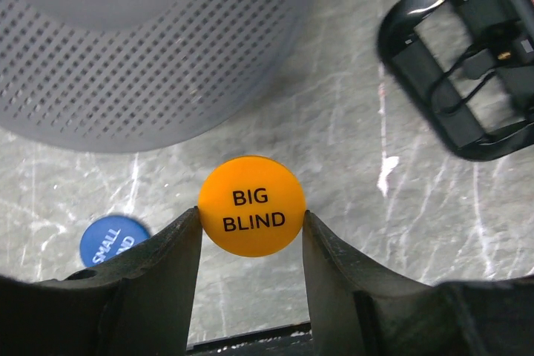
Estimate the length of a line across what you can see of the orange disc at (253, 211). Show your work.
Real size ≈ 4.6 cm
Endpoints: (241, 156), (263, 256)
Size in the image = sqrt((263 - 241)^2 + (256 - 156)^2) = 102 px
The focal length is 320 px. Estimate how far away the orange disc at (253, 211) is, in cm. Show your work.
Distance = focal length * real size / size in the image = 320 * 4.6 / 102 = 14.4 cm
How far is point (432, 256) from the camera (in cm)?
27.7
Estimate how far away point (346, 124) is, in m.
0.237
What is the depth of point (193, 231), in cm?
12.2
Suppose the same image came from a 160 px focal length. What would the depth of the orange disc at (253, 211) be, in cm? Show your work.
Distance = focal length * real size / size in the image = 160 * 4.6 / 102 = 7.2 cm
